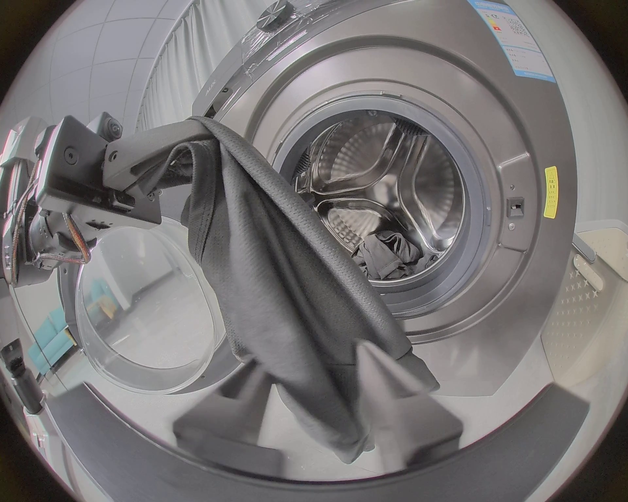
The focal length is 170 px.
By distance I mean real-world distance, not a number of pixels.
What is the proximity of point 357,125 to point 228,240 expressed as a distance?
512 millimetres

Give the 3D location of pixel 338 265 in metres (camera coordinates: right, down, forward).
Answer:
(0.012, 0.007, 0.082)

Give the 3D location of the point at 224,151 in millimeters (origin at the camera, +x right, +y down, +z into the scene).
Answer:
(-46, -50, 73)

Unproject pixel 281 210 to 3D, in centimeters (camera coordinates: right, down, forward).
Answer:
(-1.6, -1.9, 8.1)

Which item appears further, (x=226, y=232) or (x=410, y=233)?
(x=410, y=233)

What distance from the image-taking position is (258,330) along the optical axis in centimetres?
8.1

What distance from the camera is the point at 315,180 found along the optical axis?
0.558 meters

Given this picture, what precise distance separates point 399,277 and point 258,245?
33.4cm

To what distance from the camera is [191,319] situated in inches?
10.26

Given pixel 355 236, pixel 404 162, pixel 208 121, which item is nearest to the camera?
pixel 208 121

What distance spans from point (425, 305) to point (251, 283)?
0.807ft

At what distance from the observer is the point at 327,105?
0.165m

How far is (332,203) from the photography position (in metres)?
0.560

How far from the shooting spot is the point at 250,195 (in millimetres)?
76

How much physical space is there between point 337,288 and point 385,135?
0.472m

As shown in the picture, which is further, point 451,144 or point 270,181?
point 451,144

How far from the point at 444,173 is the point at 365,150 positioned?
0.223 meters

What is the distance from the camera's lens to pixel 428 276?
253 millimetres

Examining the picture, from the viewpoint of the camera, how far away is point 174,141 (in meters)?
0.060

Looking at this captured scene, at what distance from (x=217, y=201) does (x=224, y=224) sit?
13 mm

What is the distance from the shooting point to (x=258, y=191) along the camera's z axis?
0.079 m

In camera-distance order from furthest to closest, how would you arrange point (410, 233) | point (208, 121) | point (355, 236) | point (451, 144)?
point (355, 236), point (410, 233), point (451, 144), point (208, 121)

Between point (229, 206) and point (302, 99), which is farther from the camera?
point (302, 99)
